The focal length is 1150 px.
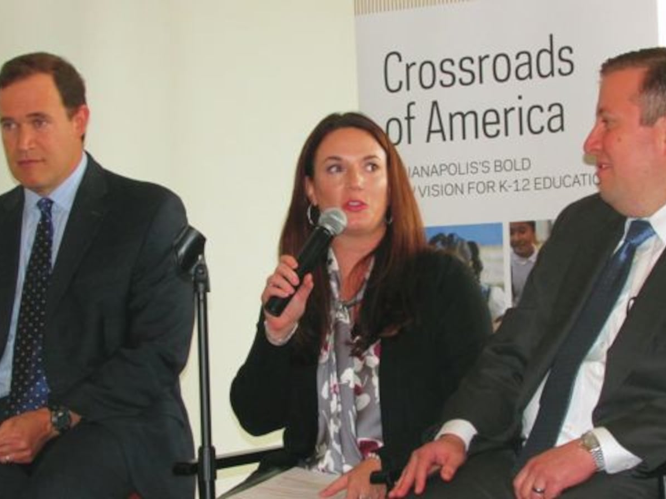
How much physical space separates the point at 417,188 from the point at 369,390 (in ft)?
3.03

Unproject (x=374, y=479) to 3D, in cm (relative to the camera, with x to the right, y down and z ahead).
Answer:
(10, 54, 271)

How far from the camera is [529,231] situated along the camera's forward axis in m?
3.56

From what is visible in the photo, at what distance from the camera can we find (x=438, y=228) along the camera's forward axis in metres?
3.73

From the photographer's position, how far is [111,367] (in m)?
3.19

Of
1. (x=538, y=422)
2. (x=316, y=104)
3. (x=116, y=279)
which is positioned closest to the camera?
(x=538, y=422)

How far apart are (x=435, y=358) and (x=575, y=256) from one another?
0.46 meters

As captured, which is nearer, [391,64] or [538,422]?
[538,422]

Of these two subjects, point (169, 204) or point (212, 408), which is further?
point (212, 408)

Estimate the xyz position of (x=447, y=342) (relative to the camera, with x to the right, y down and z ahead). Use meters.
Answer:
(0.30, 0.25, 3.03)

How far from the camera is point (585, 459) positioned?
2.42 meters

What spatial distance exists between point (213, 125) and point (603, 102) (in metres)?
2.13

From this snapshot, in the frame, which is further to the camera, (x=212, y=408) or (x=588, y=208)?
(x=212, y=408)

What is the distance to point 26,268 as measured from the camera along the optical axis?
3.43m

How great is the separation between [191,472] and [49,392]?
2.60 ft

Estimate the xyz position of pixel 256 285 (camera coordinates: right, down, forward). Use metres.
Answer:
(-0.31, 0.14, 4.63)

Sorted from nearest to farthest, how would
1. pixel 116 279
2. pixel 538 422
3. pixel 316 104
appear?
pixel 538 422
pixel 116 279
pixel 316 104

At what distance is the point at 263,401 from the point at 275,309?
69cm

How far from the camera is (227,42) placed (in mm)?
4560

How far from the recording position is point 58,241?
11.4 ft

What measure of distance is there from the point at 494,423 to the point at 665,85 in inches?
35.3

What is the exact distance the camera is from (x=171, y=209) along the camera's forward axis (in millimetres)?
3436

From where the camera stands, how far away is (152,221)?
3.37 metres
